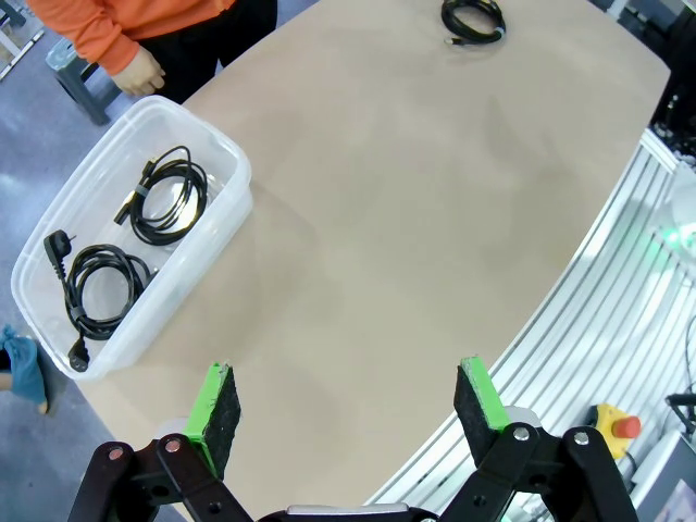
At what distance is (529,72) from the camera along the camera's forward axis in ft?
1.83

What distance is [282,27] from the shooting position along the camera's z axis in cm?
59.3

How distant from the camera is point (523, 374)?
588 mm

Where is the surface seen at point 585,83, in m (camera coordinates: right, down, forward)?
(0.422, -0.326, 0.552)

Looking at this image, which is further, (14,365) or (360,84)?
(14,365)

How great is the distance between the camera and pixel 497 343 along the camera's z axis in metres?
0.46

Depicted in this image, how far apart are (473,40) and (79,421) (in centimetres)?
188.3

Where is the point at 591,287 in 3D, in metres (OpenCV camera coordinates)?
(0.439, 0.035, 0.615)

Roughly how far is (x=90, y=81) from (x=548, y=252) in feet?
7.52

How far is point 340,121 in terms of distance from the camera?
0.54 m

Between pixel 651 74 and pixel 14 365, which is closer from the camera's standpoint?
pixel 651 74

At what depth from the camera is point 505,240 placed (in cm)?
49.3

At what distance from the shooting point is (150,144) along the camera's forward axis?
48.6 cm

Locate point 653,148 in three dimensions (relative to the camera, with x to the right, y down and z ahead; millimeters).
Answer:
(700, -273, 677)

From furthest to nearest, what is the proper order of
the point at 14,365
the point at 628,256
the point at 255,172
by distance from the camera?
the point at 14,365
the point at 628,256
the point at 255,172

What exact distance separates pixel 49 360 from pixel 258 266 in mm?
1580

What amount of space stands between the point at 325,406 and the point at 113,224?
387 mm

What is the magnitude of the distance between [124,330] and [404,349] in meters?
0.32

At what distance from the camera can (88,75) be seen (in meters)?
1.47

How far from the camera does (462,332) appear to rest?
46.9 centimetres

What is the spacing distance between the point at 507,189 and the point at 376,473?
410mm

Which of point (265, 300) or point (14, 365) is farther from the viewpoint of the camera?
point (14, 365)

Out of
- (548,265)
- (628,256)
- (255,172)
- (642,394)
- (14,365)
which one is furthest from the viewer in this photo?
(14,365)
